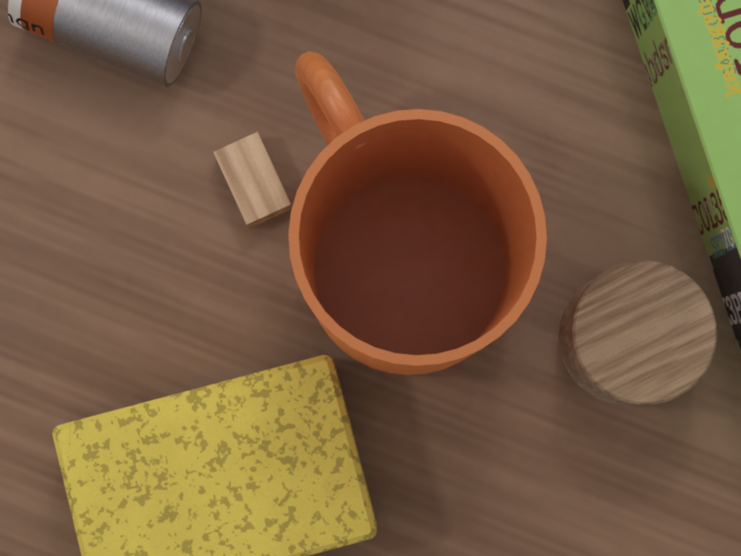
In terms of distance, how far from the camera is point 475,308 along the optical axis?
1.667 feet

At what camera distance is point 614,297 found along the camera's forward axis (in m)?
0.474

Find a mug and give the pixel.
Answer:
(411, 231)

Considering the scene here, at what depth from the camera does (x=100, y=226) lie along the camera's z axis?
0.516m

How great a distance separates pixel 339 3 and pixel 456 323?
127 millimetres

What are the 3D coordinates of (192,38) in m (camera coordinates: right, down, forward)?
(-0.065, -0.088, 0.515)

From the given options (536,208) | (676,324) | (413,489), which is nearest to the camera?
(536,208)

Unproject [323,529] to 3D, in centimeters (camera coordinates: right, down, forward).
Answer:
(-1.6, 8.5, 47.2)

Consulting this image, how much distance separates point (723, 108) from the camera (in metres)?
0.477

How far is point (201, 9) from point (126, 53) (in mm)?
35

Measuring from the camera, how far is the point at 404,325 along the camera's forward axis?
0.508 metres

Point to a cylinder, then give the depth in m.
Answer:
(638,334), 0.473 m

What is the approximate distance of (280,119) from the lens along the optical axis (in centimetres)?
51.9

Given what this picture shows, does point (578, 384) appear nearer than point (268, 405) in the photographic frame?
No

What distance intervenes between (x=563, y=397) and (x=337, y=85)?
152 mm

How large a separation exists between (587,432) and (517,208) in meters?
0.108

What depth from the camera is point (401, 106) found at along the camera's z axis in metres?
0.520

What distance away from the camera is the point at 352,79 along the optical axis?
1.708 feet

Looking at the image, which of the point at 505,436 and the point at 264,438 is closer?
the point at 264,438
